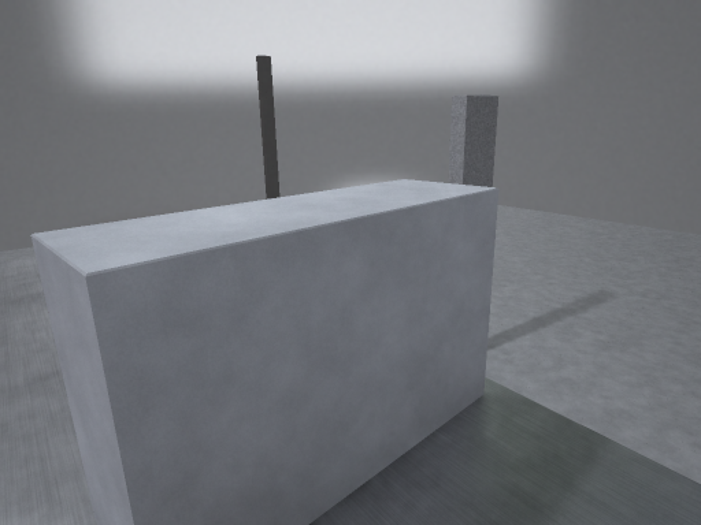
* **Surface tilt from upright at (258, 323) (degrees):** 0 degrees
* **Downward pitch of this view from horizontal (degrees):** 17 degrees
